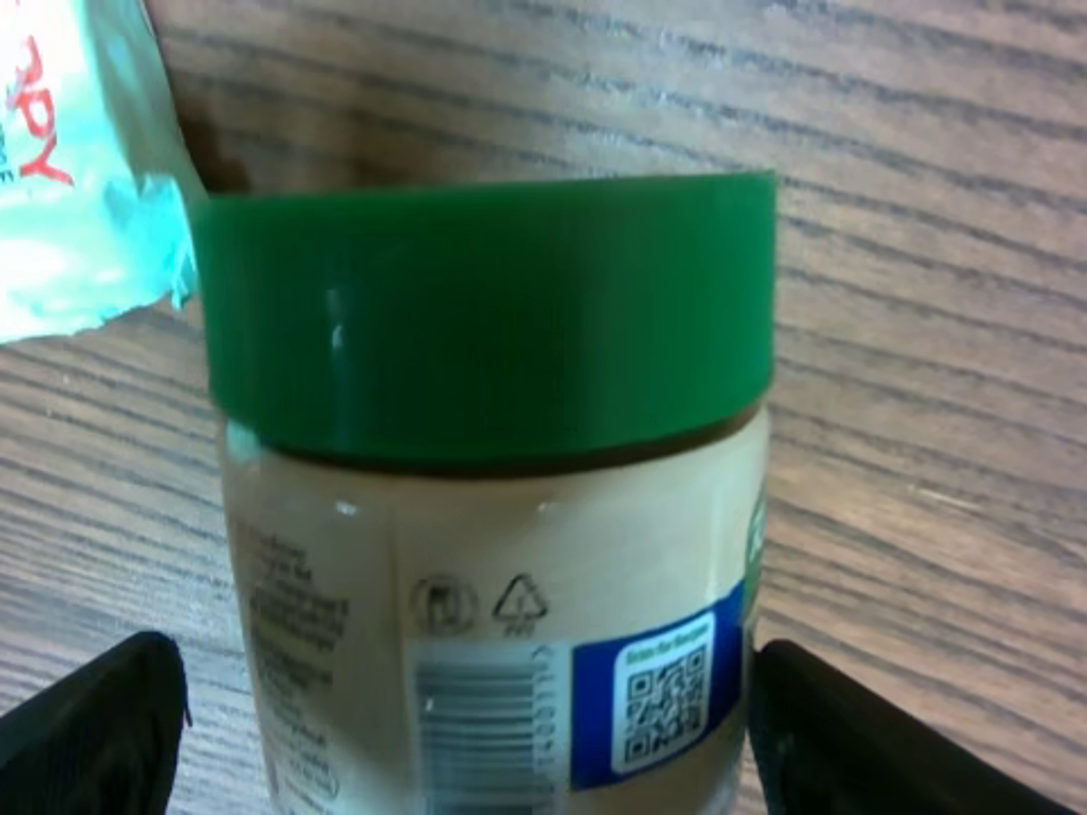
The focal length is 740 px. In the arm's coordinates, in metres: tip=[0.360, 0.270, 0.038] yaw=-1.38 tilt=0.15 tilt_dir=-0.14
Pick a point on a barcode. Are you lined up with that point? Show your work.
Barcode: at (490, 689)
Going straight down, the gripper lands at: (460, 526)
Offset right in the picture ≈ 0.001 m
Offset up in the picture ≈ 0.016 m (measured in the arm's xy plane; from this camera angle, the point appears below the landing spot)
Picture right, in the arm's axes = (cos(yaw), sin(yaw)) = (cos(-1.38), sin(-1.38)) = (0.190, -0.982)
Picture up, in the arm's axes = (-sin(yaw), cos(yaw)) = (0.982, 0.190)
Move = offset right * picture right + offset up * picture up = 0.001 * (0.190, -0.982) + 0.016 * (0.982, 0.190) = (0.016, 0.002) m
New position = tip + move = (0.360, 0.270) + (0.016, 0.002) = (0.376, 0.272) m
Length of the move = sqrt(0.016^2 + 0.002^2) = 0.016 m
Lined up (within 0.02 m)? 0.016 < 0.02, so yes
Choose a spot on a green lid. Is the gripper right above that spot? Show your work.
Green lid: at (501, 324)
Going straight down, the gripper lands at: (460, 526)
Offset right in the picture ≈ 0.002 m
Offset up in the picture ≈ 0.049 m
Picture right, in the arm's axes = (cos(yaw), sin(yaw)) = (cos(-1.38), sin(-1.38)) = (0.190, -0.982)
Picture up, in the arm's axes = (-sin(yaw), cos(yaw)) = (0.982, 0.190)
Move = offset right * picture right + offset up * picture up = 0.002 * (0.190, -0.982) + 0.049 * (0.982, 0.190) = (0.048, 0.007) m
New position = tip + move = (0.360, 0.270) + (0.048, 0.007) = (0.408, 0.277) m
Length of the move = sqrt(0.048^2 + 0.007^2) = 0.049 m
Lined up (within 0.02 m)? 0.049 >= 0.02, so no
